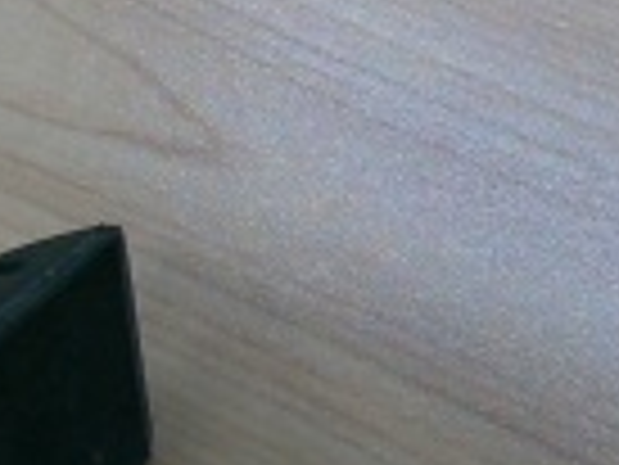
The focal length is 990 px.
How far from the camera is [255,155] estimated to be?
4.50 inches

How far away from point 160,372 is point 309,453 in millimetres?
18

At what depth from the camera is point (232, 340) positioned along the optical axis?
4.16 inches

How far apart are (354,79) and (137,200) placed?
0.03m

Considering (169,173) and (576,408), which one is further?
(169,173)

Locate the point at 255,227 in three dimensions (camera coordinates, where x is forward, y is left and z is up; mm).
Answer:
(111, 5, 1)

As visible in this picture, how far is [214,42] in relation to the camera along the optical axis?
0.400 ft

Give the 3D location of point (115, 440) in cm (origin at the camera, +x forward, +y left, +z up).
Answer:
(8.8, 1.6, -1.7)

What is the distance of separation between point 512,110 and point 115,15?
0.05 m

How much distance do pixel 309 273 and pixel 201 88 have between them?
0.091ft

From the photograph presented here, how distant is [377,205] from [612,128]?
28 mm

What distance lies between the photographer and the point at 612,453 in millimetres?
92

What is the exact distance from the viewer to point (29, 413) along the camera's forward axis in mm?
75

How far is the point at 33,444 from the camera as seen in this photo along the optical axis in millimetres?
76

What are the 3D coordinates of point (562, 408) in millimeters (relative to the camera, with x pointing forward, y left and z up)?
(95, -25, -18)

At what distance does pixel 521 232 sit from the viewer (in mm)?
104

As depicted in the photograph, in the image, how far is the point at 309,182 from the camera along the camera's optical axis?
11.1cm

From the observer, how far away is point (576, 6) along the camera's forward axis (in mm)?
114
